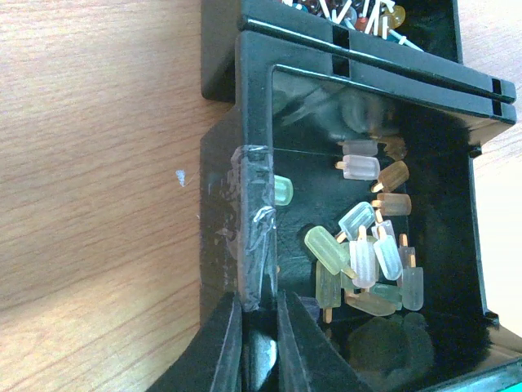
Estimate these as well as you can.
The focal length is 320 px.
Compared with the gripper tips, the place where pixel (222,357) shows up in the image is lower.
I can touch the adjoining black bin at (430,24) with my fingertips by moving 4.5 inches to the right, 3.4 inches up and 6.7 inches forward.
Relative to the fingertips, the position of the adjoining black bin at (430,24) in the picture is higher.
